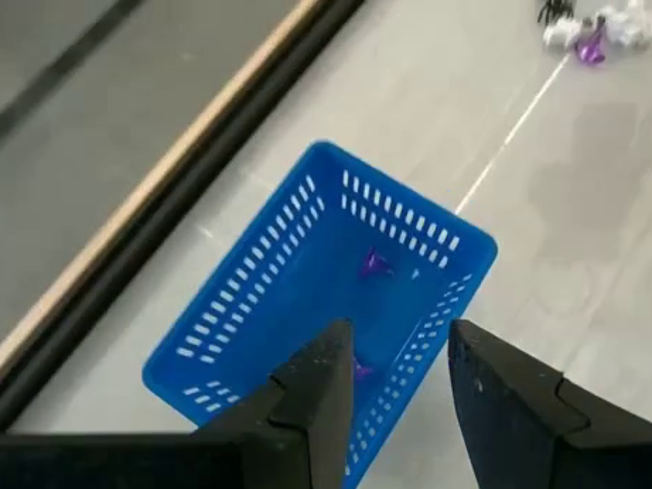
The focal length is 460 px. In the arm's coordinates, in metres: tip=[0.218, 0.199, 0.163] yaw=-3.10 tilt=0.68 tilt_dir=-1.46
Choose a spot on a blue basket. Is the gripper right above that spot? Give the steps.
Blue basket: at (314, 305)
Where the gripper would land: (397, 379)
Gap right in the picture ≈ -0.048 m
Gap up in the picture ≈ 0.046 m
Picture right, in the arm's axes = (cos(yaw), sin(yaw)) = (cos(-3.10), sin(-3.10)) = (-0.999, -0.042)
Picture up, in the arm's axes = (-sin(yaw), cos(yaw)) = (0.042, -0.999)
Move = gap right * picture right + gap up * picture up = -0.048 * (-0.999, -0.042) + 0.046 * (0.042, -0.999) = (0.050, -0.044) m
Target = tip + move = (0.218, 0.199) + (0.050, -0.044) = (0.268, 0.155) m
Length of the move = sqrt(0.050^2 + (-0.044)^2) = 0.067 m
Lined up (within 0.02 m)? 0.067 >= 0.02, so no
